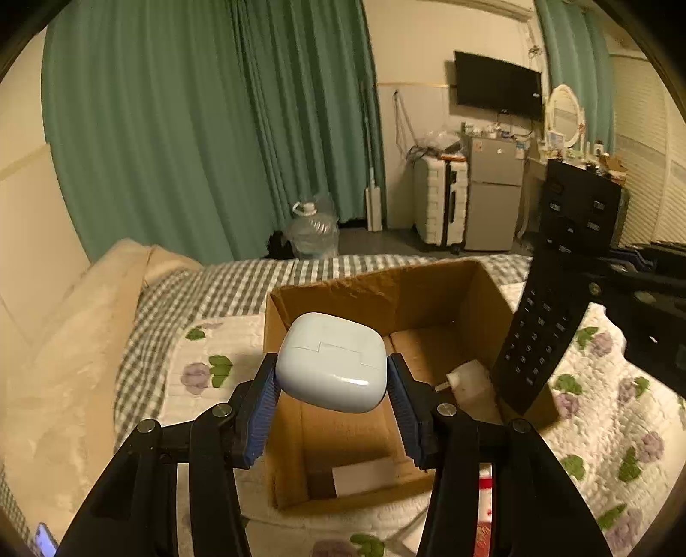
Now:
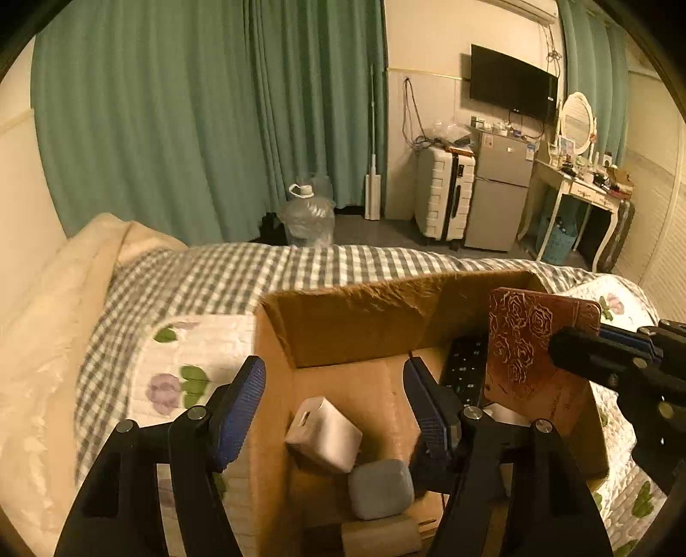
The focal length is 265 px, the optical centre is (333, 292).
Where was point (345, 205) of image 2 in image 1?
[348, 219]
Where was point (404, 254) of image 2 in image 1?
[387, 258]
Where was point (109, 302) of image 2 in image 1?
[141, 314]
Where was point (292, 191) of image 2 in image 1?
[295, 209]
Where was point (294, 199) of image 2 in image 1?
[298, 217]
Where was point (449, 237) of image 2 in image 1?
[449, 241]
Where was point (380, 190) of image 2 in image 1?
[380, 201]
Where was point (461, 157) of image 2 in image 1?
[453, 164]
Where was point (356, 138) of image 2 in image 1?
[353, 153]
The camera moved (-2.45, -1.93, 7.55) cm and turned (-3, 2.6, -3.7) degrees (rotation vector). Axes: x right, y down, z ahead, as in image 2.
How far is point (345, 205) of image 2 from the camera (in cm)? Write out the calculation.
In image 1: (348, 219)
Lens distortion: small
Without the rotation = (348, 219) rotated by (3, -2.6, 3.7) degrees = (341, 205)
Disparity in x = 341 - 345 = -4 px, too small to triangulate
Depth: about 202.0 cm
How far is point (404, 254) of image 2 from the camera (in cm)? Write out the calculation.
In image 1: (387, 258)
Lens distortion: small
Without the rotation = (387, 258) rotated by (3, -2.6, 3.7) degrees = (377, 247)
Disparity in x = 377 - 404 = -27 px
Pixels from centre = 377 - 333 = 44 px
Depth = (focal length * move right - pixels from centre * move ahead) / disparity = (265 * (-2.45) - 44 * 7.55) / (-27) = (-649.25 - 332.2) / (-27) = -981.45 / (-27) = 36.4 cm
